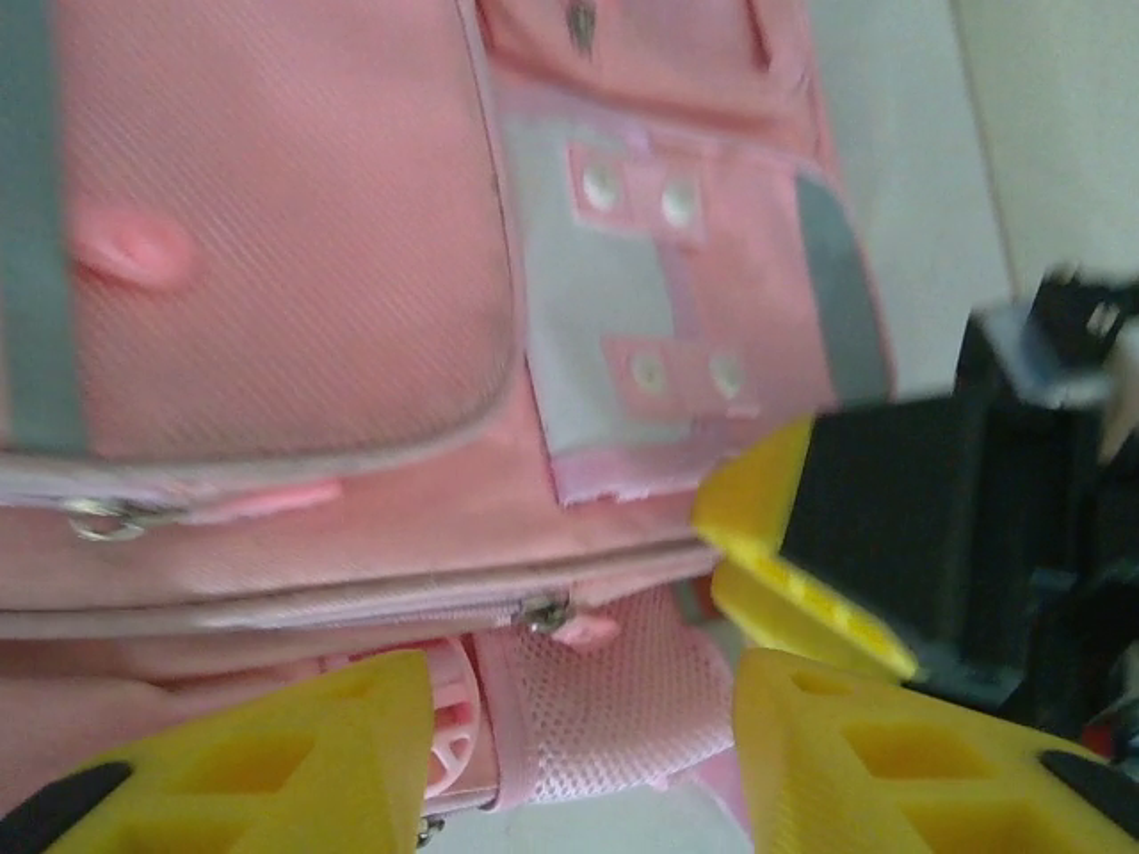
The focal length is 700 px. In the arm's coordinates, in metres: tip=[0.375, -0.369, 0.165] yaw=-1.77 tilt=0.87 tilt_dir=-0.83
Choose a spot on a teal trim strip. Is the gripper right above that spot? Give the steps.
Teal trim strip: pixel (45, 404)
Spot straight below the gripper: (374, 643)
Error right in the picture ≈ -0.066 m
Error up in the picture ≈ 0.043 m
Picture right, in the arm's axes = (cos(yaw), sin(yaw)) = (cos(-1.77), sin(-1.77)) = (-0.198, -0.980)
Picture up, in the arm's axes = (-sin(yaw), cos(yaw)) = (0.980, -0.198)
Move = error right × picture right + error up × picture up = -0.066 × (-0.198, -0.980) + 0.043 × (0.980, -0.198) = (0.055, 0.056) m
New position = tip + move = (0.375, -0.369) + (0.055, 0.056) = (0.430, -0.313) m
Distance to move = √(0.055² + 0.056²) = 0.078 m
Lined up (within 0.02 m)? 0.078 ≥ 0.02, so no
